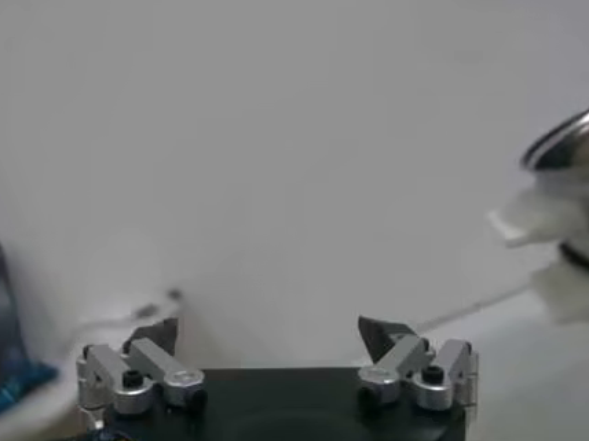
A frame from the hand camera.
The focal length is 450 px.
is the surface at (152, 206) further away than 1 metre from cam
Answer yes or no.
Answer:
no
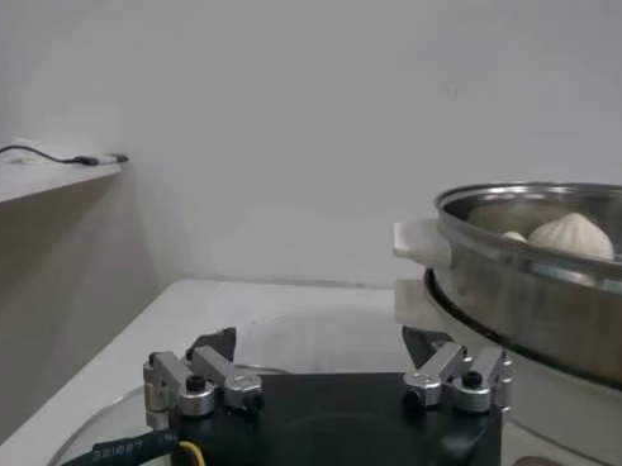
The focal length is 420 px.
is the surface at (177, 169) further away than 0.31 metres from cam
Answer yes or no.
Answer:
yes
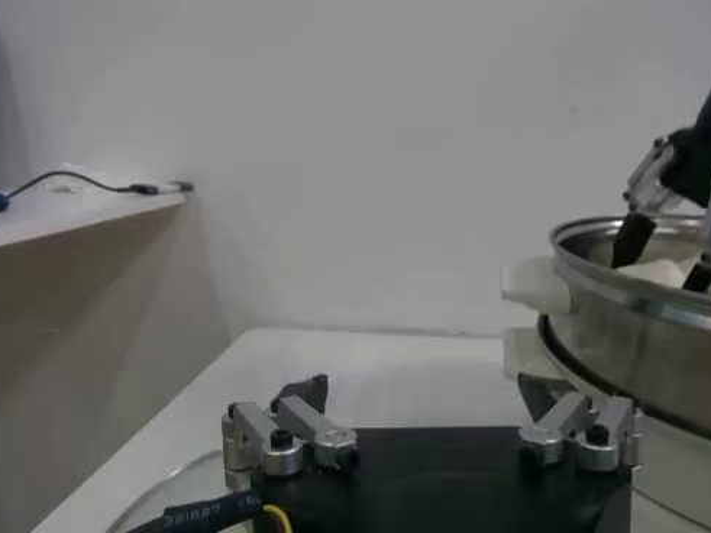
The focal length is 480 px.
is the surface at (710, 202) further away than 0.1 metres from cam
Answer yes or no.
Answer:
yes
